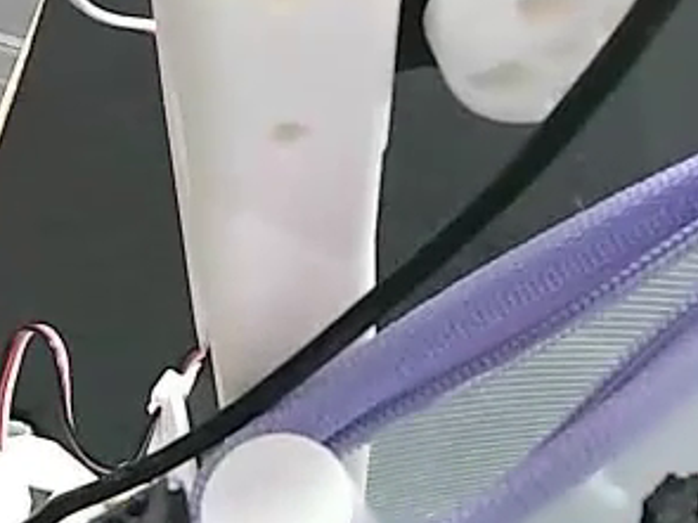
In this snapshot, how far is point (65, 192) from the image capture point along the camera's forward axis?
396mm

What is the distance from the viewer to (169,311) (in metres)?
0.382

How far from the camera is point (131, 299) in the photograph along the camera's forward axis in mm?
379

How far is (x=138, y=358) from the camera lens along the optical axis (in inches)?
14.38

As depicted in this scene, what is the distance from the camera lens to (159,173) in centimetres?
42.4

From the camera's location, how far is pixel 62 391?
1.107 feet

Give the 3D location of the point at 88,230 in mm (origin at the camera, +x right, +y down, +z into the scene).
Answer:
(-96, -12, 390)

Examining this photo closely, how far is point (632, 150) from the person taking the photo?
588 mm

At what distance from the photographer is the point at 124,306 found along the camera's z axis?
0.376 m

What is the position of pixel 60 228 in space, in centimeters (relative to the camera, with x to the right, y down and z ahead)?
(-10.5, -1.2, 38.5)

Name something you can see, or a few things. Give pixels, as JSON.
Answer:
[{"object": "white-capped tube", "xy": [275, 507]}, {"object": "pouch", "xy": [689, 384]}]
